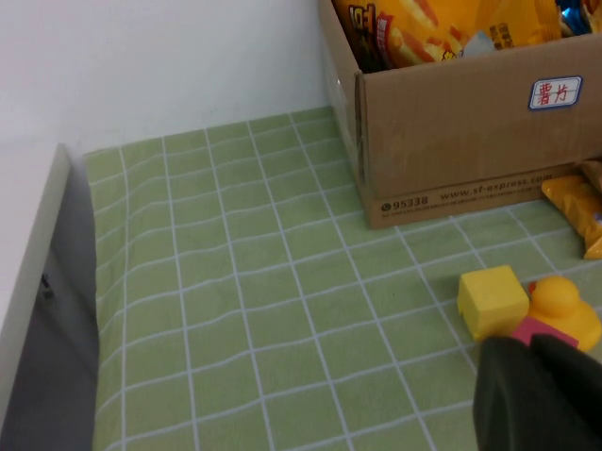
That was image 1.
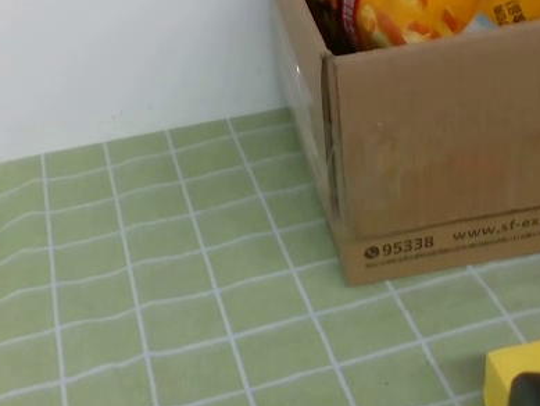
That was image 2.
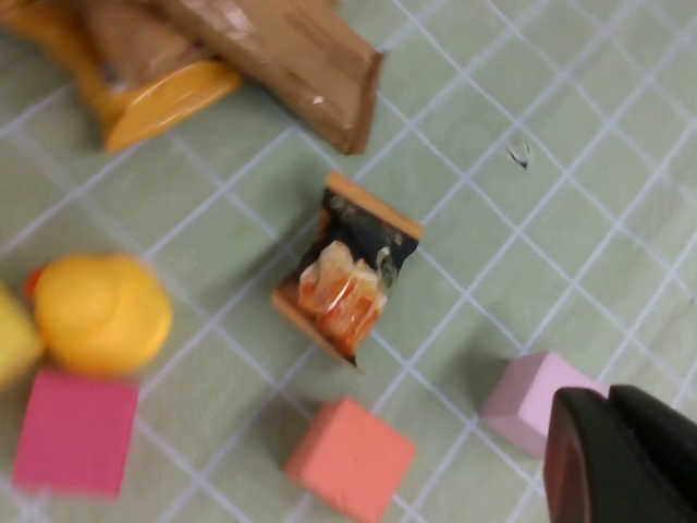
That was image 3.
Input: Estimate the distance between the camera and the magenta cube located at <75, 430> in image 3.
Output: 240 millimeters
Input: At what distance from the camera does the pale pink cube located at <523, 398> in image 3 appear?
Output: 299 millimeters
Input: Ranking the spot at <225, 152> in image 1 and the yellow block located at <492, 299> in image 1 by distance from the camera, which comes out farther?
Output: the spot at <225, 152> in image 1
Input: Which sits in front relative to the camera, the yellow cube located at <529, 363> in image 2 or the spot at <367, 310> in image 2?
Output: the yellow cube located at <529, 363> in image 2
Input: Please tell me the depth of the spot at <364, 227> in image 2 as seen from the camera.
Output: 483 millimeters
